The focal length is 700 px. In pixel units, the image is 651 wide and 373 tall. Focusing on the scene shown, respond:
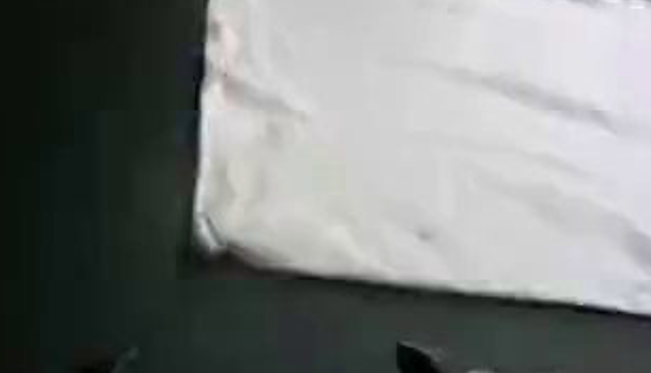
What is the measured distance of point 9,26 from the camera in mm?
453

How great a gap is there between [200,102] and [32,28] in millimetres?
135

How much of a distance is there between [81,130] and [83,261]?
10.4 cm

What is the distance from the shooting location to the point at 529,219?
44.4cm

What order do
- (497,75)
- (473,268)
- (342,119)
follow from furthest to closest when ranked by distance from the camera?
(497,75), (342,119), (473,268)

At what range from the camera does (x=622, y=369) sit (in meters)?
0.37

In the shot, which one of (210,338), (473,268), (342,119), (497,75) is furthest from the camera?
(497,75)

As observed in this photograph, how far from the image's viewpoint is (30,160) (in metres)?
0.36

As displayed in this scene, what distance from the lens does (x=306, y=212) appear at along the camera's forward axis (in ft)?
1.25

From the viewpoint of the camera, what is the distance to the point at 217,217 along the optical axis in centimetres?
35.8

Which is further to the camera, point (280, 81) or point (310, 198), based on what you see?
point (280, 81)

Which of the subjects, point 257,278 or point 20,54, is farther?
point 20,54

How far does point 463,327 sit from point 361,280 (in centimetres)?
5.4

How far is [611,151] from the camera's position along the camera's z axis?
0.54 meters

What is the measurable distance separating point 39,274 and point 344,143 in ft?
0.69

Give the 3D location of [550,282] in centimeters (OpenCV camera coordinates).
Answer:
(12.1, 5.3, 40.1)

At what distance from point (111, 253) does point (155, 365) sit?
0.07m

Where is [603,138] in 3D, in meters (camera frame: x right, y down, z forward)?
(0.204, -0.035, 0.549)

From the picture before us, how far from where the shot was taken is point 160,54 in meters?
0.48

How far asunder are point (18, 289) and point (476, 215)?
26.2cm

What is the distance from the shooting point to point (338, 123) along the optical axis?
0.46 m

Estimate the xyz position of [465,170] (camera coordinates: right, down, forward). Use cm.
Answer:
(8.8, -1.0, 46.6)

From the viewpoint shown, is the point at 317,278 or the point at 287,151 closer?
the point at 317,278
